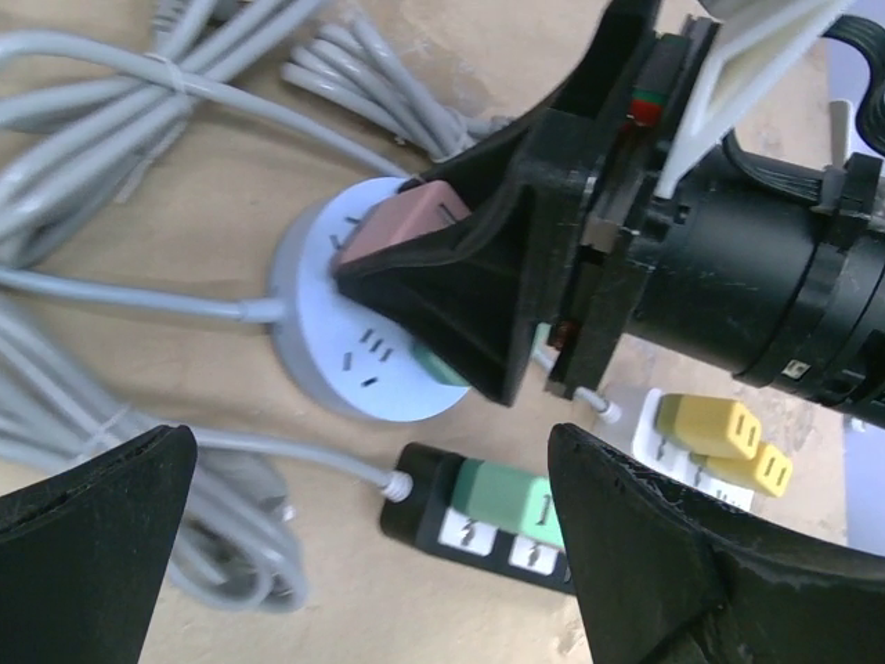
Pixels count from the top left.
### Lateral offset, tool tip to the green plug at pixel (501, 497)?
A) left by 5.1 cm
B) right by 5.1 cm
B) right by 5.1 cm

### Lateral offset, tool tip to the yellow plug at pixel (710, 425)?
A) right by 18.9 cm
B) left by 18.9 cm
A) right by 18.9 cm

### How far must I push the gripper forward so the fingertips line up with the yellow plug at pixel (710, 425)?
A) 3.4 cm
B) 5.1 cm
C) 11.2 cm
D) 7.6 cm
C) 11.2 cm

